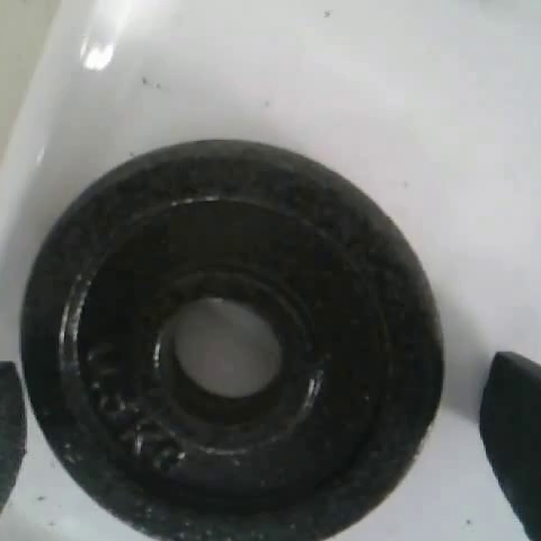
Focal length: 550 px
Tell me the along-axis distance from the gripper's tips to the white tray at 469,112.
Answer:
1.3 cm
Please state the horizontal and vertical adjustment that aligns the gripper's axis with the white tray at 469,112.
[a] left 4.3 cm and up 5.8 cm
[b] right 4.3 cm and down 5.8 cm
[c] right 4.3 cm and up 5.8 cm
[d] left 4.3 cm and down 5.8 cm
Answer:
c
